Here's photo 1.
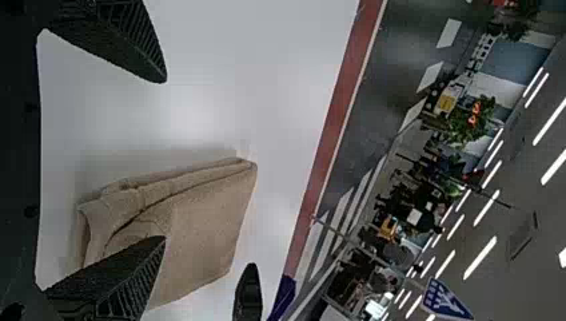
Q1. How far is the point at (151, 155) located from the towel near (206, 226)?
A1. 0.11 m.

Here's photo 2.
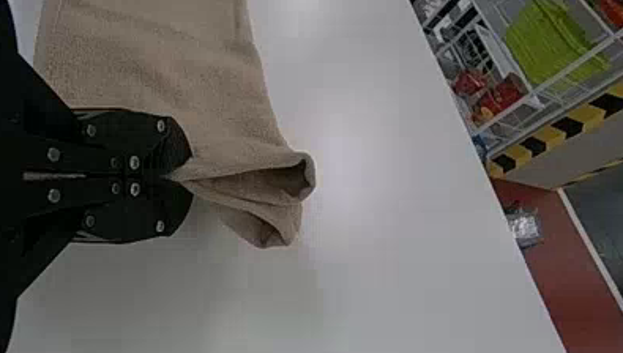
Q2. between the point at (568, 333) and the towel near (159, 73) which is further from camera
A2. The point at (568, 333).

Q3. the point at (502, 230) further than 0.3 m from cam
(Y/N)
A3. Y.

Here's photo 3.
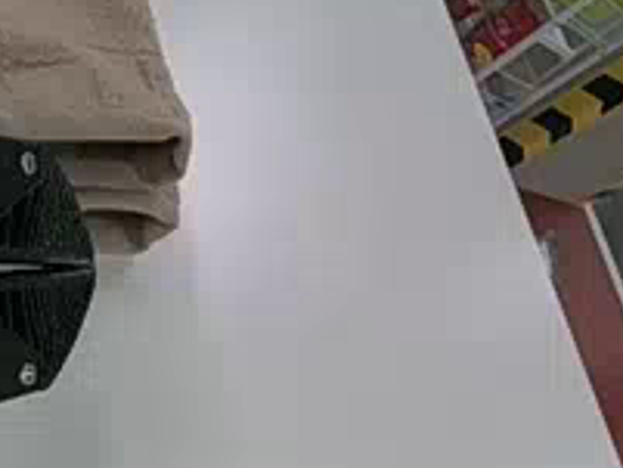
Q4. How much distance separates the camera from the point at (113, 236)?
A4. 0.25 m.

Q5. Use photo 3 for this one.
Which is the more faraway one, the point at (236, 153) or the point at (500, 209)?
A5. The point at (500, 209).

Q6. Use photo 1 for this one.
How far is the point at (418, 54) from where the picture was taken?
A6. 4.57 m.

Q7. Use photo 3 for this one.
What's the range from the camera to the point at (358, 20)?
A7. 0.49 m.

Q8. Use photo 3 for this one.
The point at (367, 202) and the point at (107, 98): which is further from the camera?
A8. The point at (367, 202).

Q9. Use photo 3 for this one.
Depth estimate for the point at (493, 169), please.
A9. 0.54 m.

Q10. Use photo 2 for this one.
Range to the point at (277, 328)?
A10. 0.23 m.

